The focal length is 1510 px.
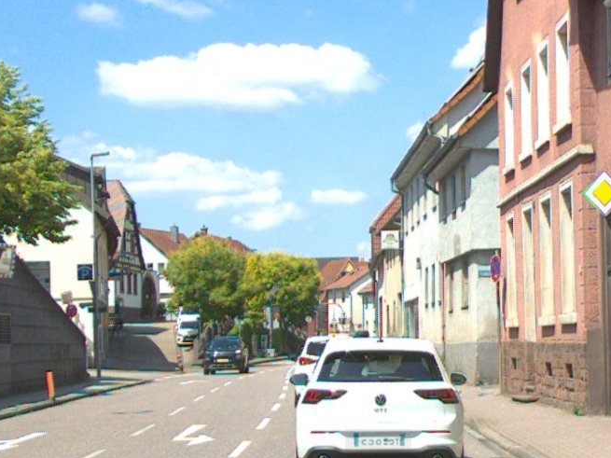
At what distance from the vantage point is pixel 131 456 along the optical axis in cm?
2003

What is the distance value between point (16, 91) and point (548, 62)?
32.4m

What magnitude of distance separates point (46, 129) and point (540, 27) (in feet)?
103

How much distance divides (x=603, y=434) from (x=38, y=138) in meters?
38.0

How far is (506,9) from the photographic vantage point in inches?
1264

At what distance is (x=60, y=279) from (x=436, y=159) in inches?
1133

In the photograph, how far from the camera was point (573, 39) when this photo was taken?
2479 cm

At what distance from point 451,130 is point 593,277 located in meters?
21.7

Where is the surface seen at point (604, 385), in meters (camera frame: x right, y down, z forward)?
(4.76, 2.38, 23.72)

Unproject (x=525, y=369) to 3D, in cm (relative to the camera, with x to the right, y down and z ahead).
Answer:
(443, 270, 3006)

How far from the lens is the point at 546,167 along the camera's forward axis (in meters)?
27.3

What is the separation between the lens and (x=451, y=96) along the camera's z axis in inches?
1805

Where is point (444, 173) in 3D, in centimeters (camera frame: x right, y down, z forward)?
(392, -152, 4259)

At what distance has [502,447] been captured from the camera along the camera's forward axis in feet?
67.3

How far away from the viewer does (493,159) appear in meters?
38.2

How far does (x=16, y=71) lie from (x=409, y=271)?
1608cm

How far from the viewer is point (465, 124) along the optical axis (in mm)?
45399

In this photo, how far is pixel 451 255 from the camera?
4273 centimetres
